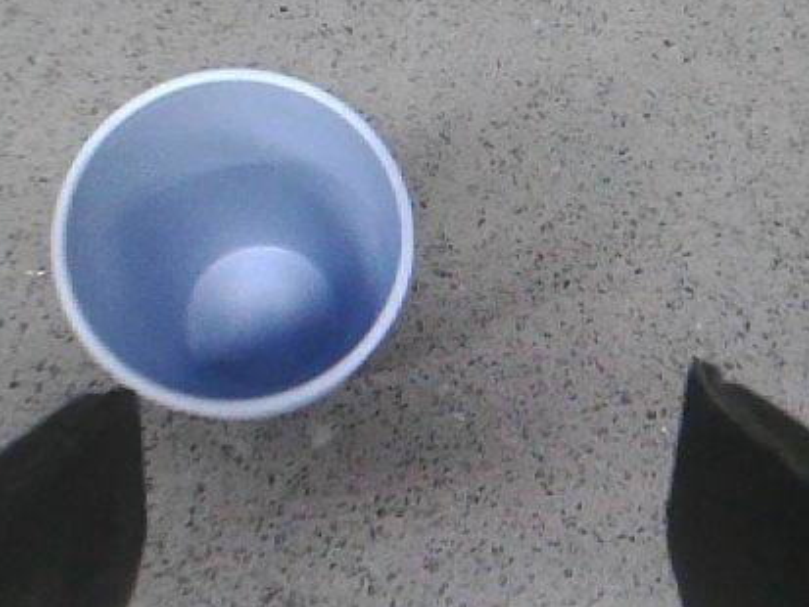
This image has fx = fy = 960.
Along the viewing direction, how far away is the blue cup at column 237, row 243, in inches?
12.2 inches
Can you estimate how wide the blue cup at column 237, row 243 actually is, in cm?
7.8 centimeters
